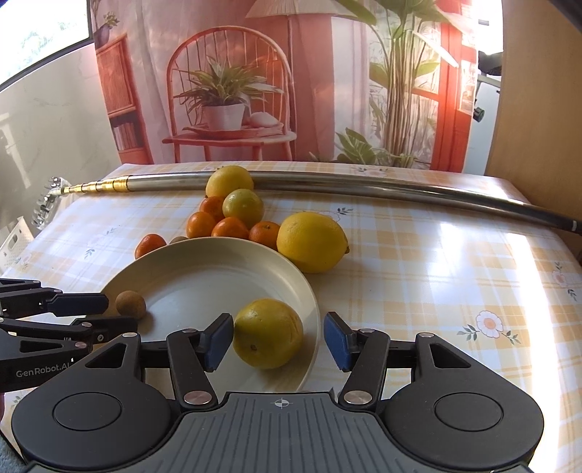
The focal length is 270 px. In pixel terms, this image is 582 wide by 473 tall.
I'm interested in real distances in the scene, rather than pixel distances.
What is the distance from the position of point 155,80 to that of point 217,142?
31.4cm

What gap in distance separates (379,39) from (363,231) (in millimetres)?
554

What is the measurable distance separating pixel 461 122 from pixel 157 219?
73.8 centimetres

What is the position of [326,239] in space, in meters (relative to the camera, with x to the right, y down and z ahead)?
(0.039, -0.012, 0.225)

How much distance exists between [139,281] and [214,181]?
0.518ft

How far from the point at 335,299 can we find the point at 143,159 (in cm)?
96.1

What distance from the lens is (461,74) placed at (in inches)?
17.89

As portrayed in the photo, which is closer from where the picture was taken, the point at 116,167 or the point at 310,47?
the point at 310,47

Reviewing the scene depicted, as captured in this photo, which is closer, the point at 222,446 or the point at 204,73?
the point at 222,446

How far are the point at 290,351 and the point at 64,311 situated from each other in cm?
17.5

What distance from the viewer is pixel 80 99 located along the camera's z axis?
840mm

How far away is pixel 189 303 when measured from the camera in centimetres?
22.7

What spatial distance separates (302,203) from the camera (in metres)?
0.351

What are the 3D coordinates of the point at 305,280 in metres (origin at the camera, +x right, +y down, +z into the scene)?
(0.020, 0.020, 0.207)

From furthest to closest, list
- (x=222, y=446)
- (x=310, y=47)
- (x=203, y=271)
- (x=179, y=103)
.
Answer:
(x=179, y=103), (x=310, y=47), (x=203, y=271), (x=222, y=446)

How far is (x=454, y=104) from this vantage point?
516mm

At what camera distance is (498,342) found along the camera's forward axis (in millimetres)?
167

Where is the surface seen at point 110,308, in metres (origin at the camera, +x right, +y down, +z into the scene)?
(-0.152, 0.049, 0.208)

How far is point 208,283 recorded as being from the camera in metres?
0.243

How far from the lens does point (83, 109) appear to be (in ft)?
2.880

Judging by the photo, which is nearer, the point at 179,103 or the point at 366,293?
the point at 366,293

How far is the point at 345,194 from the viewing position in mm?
354

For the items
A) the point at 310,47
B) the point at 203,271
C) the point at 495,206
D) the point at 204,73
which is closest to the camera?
the point at 203,271
